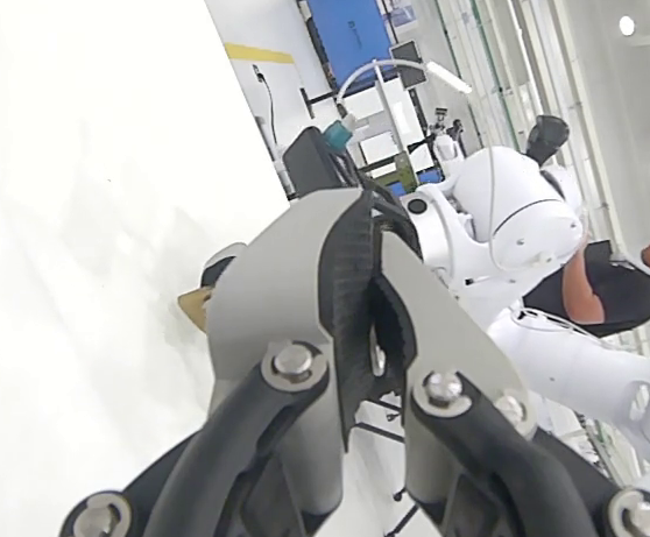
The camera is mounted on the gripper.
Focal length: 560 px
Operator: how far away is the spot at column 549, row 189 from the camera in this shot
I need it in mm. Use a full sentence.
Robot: The estimated depth of the spot at column 549, row 189 from the camera is 409 mm.
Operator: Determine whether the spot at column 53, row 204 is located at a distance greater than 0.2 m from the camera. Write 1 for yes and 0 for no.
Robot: 1
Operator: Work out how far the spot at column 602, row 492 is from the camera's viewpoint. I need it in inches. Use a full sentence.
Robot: The distance from the camera to the spot at column 602, row 492 is 3.0 in.
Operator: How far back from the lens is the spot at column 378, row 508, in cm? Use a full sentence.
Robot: The z-distance from the camera to the spot at column 378, row 508 is 299.6 cm.
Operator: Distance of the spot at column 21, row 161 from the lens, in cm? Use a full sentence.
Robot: The spot at column 21, row 161 appears at a camera distance of 32.1 cm.
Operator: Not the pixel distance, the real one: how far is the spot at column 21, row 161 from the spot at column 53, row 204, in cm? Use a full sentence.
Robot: Between the spot at column 21, row 161 and the spot at column 53, row 204, the distance is 2.9 cm.
